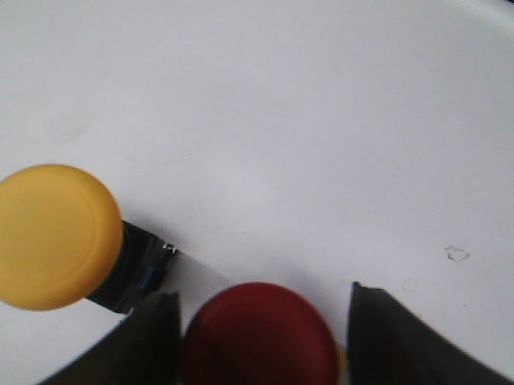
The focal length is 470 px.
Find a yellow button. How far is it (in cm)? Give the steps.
Pixel: (47, 230)
Edges: (46, 165), (46, 308)
Size in the image = 308 − 165 = 143 px
Real size ≈ 3.8 cm
Depth = focal length × real size ÷ size in the image = 470 × 3.8 ÷ 143 = 12.5 cm
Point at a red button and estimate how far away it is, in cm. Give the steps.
Pixel: (260, 364)
Edges: (183, 365), (337, 365)
Size in the image = 337 − 183 = 154 px
Real size ≈ 3.7 cm
Depth = focal length × real size ÷ size in the image = 470 × 3.7 ÷ 154 = 11.3 cm
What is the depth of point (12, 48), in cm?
21.7
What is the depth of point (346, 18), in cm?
22.1
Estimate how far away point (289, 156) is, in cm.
20.5
